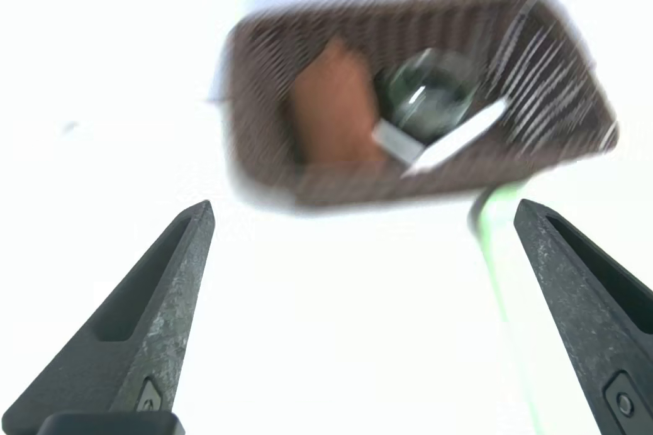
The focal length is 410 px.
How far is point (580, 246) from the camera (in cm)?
9.6
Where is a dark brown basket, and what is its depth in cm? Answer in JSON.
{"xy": [513, 36], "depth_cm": 40.5}
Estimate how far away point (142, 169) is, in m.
0.435
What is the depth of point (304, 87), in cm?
39.0
